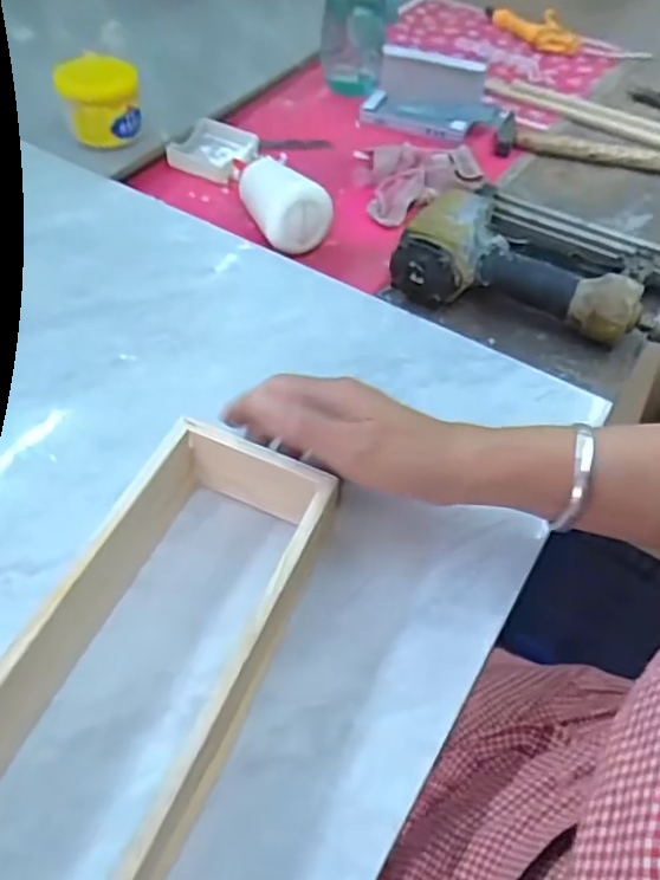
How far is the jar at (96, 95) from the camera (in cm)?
66.6
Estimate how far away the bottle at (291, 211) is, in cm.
61.3
